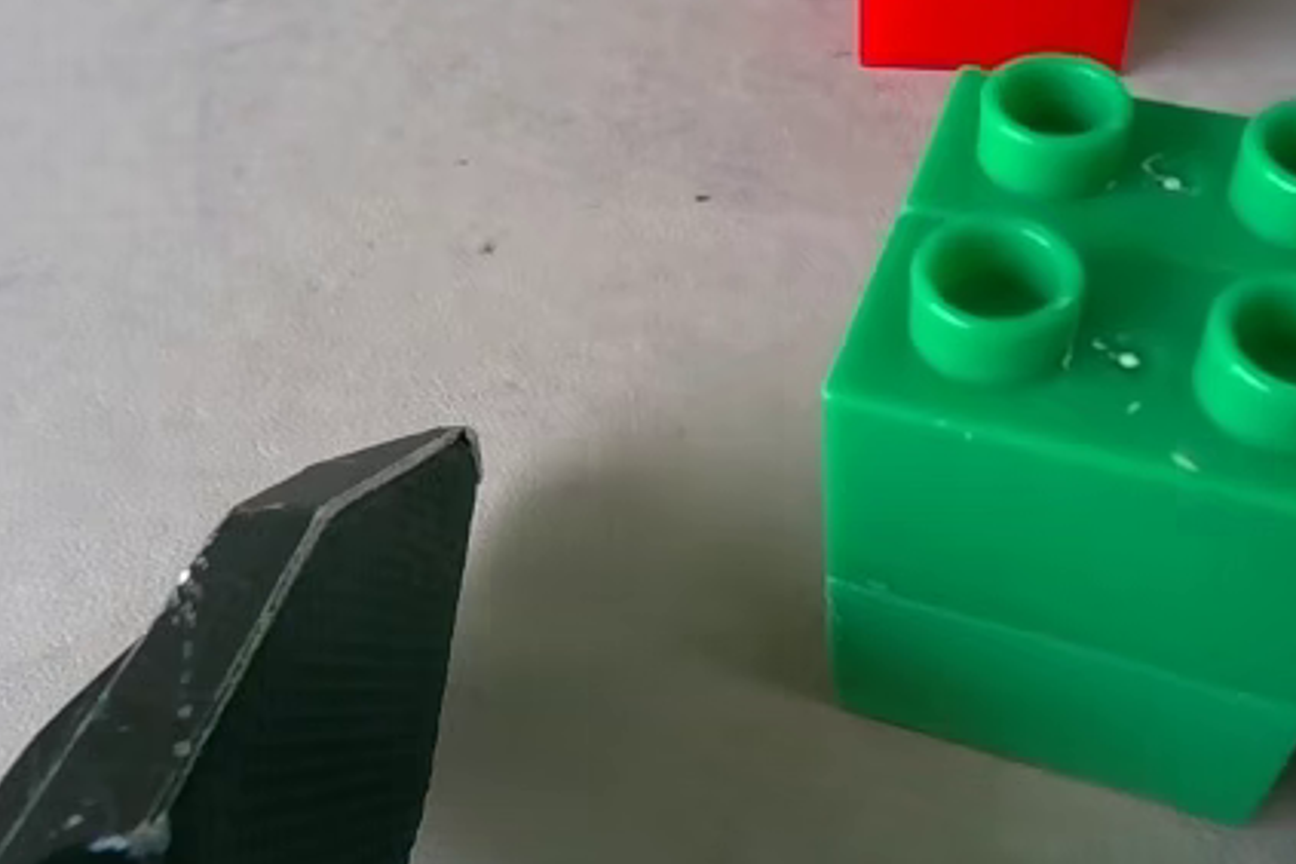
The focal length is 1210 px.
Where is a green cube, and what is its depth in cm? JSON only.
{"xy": [1125, 451], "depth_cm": 6.8}
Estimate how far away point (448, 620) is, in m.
0.085
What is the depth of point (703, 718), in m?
0.095
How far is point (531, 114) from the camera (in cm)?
14.3
